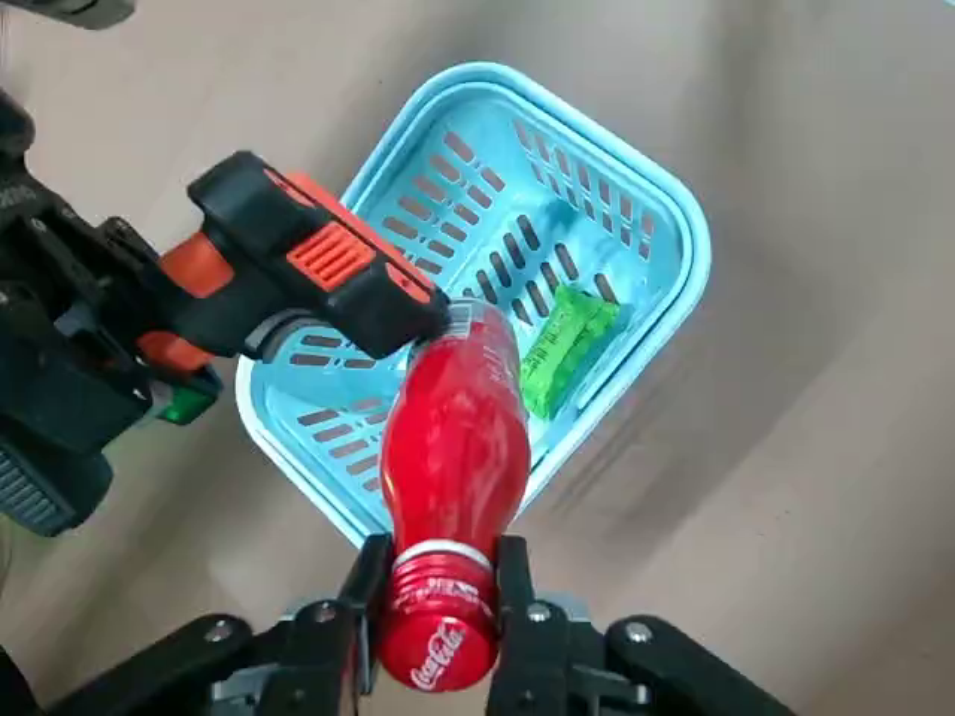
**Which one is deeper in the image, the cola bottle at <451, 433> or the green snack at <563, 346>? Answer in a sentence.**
In terms of distance to the camera, between the green snack at <563, 346> and the cola bottle at <451, 433> the larger belongs to the green snack.

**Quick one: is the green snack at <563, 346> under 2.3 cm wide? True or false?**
False

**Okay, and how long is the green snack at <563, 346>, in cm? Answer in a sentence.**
Taking its longest dimension, the green snack at <563, 346> measures about 11.6 cm.

